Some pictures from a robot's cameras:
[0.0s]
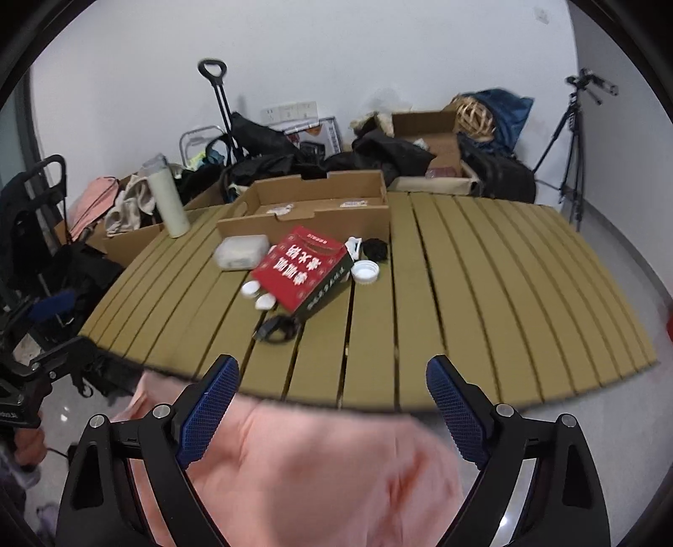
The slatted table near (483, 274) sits 36 centimetres from the camera.
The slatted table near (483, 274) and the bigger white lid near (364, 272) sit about 19 centimetres from each other.
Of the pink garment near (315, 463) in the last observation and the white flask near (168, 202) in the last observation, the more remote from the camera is the white flask.
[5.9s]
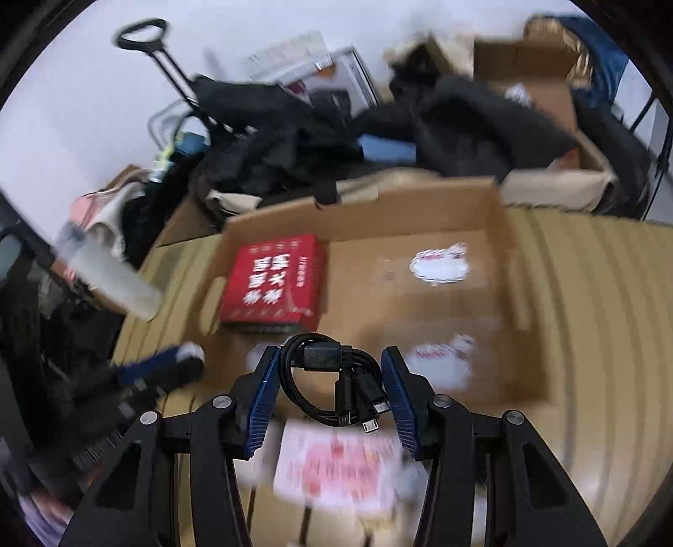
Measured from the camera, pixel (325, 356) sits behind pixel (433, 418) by 4 centimetres.
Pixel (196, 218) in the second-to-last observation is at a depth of 66 centimetres.
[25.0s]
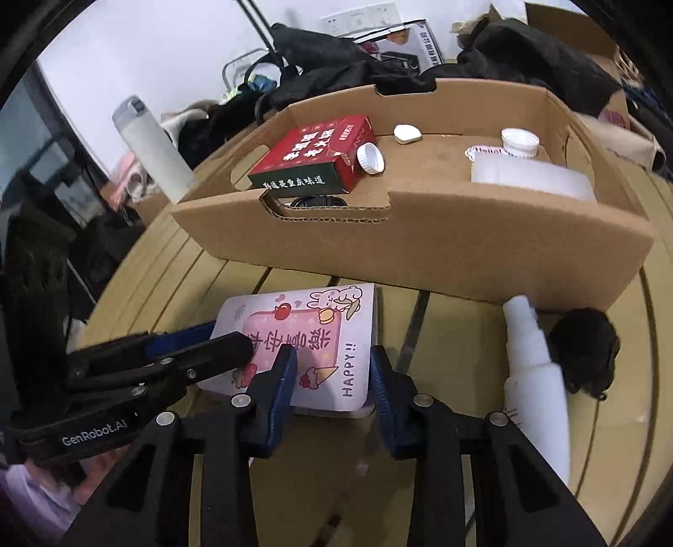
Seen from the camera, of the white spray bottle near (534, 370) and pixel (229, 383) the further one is pixel (229, 383).
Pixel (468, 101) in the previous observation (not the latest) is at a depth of 19 centimetres.
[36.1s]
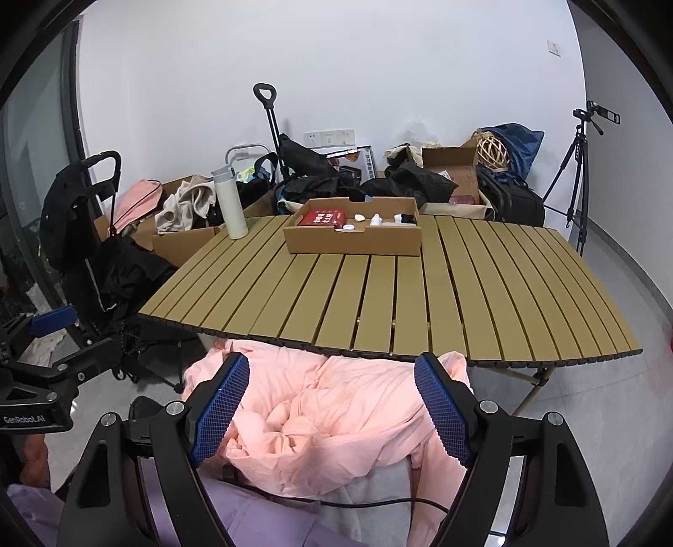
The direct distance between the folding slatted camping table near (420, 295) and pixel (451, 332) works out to 10 centimetres.
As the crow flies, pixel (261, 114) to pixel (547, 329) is 143 centimetres.
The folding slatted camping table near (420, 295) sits 45 centimetres from the camera.
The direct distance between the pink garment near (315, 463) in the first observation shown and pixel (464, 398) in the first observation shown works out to 18 centimetres.
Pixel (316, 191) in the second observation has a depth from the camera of 36 centimetres.
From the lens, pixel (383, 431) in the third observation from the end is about 18 centimetres away.
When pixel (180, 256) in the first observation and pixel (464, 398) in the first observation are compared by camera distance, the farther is pixel (180, 256) in the first observation.
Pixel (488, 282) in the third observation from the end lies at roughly 22 centimetres from the camera.
